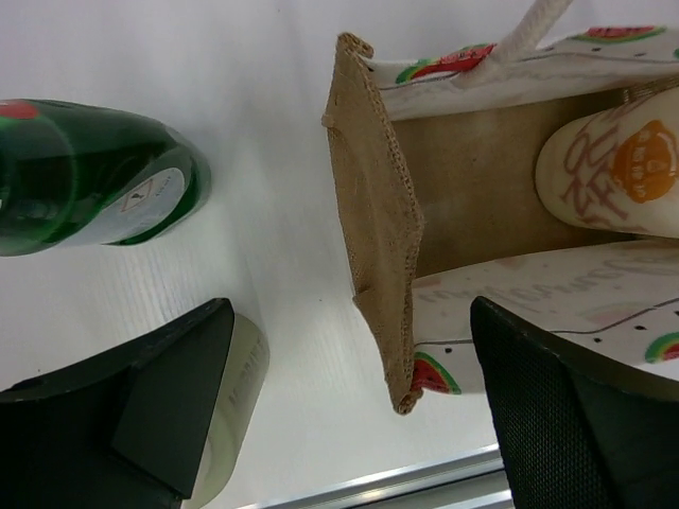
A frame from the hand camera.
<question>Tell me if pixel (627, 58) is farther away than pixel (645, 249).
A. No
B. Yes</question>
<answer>A. No</answer>
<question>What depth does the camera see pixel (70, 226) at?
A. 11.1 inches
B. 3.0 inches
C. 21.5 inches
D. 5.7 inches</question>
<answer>D. 5.7 inches</answer>
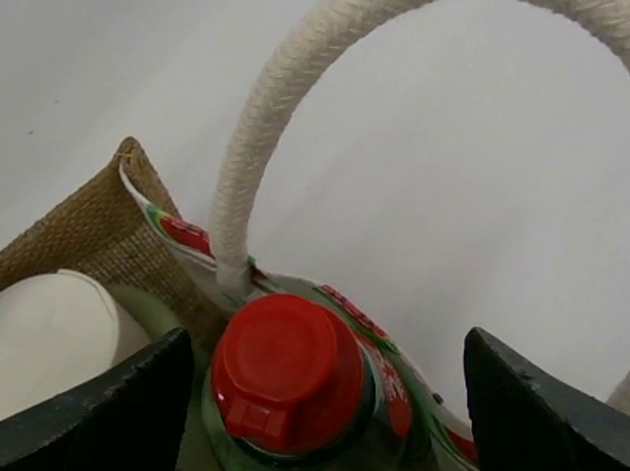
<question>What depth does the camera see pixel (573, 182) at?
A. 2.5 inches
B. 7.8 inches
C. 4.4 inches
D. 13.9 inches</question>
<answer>D. 13.9 inches</answer>
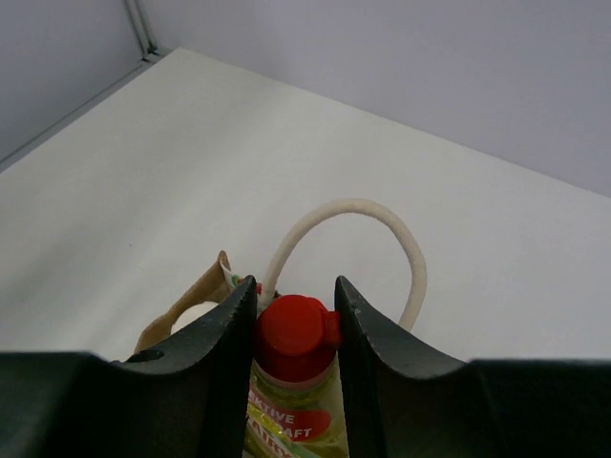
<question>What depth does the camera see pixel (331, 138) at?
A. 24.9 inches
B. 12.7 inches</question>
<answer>A. 24.9 inches</answer>
